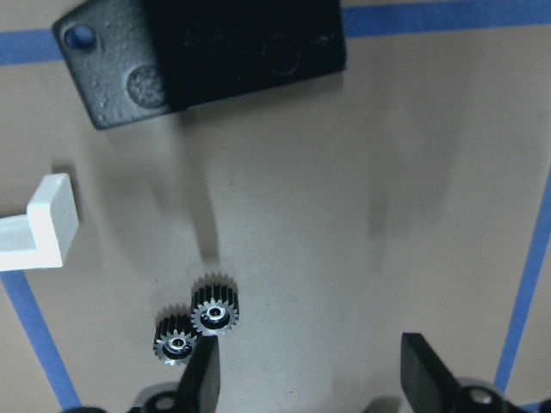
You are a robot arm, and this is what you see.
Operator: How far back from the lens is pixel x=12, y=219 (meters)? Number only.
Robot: 0.152
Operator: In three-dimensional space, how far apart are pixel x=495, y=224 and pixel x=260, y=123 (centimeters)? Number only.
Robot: 12.3
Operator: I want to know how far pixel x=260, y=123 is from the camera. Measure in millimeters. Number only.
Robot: 152
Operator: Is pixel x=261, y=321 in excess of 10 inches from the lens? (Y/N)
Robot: N
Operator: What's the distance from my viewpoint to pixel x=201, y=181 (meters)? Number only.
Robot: 0.159
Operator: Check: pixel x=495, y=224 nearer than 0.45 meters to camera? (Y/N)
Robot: Y
